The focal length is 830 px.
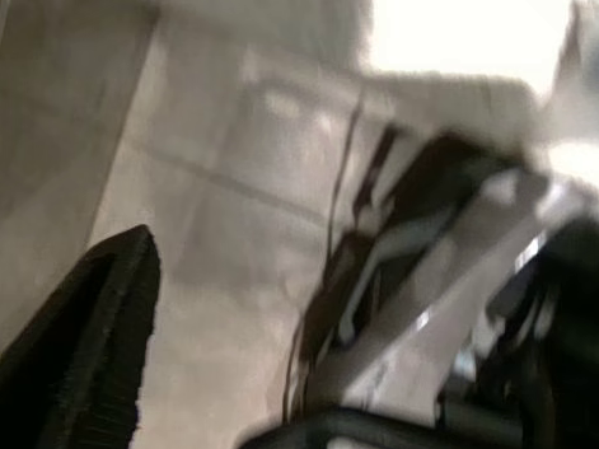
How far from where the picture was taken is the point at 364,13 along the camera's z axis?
0.632ft

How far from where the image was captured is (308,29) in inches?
7.69

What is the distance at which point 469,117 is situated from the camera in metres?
0.199

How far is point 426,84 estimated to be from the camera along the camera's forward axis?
0.197m
